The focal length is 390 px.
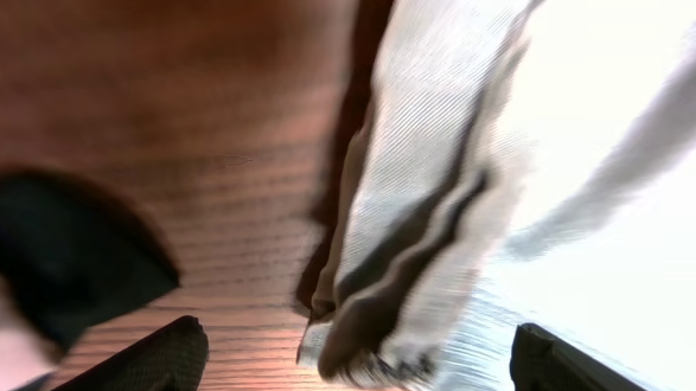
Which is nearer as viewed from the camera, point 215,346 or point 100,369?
point 100,369

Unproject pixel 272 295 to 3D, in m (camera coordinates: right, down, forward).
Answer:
(-0.026, 0.034, 0.131)

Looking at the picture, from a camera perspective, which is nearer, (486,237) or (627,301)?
(486,237)

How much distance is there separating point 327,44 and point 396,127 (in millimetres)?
28

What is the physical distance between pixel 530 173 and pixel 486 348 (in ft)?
0.25

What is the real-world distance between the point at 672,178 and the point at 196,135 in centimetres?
14.8

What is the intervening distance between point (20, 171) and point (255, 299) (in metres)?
0.07

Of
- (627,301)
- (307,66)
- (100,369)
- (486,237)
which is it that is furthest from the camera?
(627,301)

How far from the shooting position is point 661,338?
157 millimetres

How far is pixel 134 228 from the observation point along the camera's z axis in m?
0.11

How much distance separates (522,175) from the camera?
0.12 meters

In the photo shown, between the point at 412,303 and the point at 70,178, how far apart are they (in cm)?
10.6

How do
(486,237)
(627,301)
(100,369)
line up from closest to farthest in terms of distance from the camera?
1. (100,369)
2. (486,237)
3. (627,301)

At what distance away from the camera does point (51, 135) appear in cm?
9.9

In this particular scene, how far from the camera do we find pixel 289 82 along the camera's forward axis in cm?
9.9

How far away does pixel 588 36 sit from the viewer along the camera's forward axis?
0.10m

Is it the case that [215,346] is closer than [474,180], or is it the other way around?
[474,180]

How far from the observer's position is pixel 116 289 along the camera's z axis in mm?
113

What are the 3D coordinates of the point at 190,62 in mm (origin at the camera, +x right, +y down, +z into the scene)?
(-38, -32, 95)

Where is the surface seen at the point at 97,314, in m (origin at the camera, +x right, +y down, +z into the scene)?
(-0.075, 0.036, 0.116)

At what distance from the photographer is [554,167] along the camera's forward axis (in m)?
0.12

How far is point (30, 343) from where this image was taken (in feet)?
0.35

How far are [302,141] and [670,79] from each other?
0.11 m
